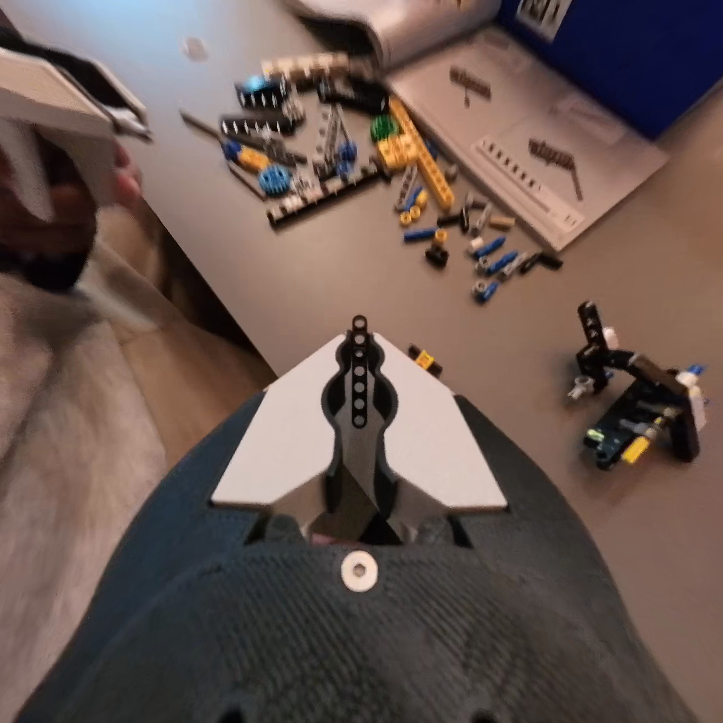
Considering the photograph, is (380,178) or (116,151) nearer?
(116,151)

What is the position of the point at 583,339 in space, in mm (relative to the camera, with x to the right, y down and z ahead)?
(142, -14, 194)

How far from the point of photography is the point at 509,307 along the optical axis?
19.9 centimetres

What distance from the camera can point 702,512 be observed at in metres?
0.168

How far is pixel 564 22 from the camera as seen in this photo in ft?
0.749

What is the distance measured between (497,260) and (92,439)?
0.271 m

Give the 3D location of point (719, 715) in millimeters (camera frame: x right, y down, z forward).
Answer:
(170, 168, 144)

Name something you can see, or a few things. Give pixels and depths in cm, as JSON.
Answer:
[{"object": "grey table", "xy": [313, 281], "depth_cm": 20.2}, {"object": "instruction booklet", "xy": [528, 156], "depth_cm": 22.5}, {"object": "black partial assembly", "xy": [641, 411], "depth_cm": 16.1}]

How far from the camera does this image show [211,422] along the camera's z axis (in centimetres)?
20.7

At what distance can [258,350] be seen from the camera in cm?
18.9

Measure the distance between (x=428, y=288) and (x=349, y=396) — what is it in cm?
8.9

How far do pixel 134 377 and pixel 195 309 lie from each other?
74 millimetres

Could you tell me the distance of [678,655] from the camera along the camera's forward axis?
150 mm

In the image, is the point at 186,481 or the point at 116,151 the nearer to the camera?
the point at 186,481

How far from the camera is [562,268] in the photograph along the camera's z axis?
207 mm

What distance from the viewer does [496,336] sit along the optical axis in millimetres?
194

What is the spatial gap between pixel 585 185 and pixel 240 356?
0.932 feet

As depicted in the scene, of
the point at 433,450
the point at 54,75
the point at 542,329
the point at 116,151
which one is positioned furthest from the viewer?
the point at 542,329
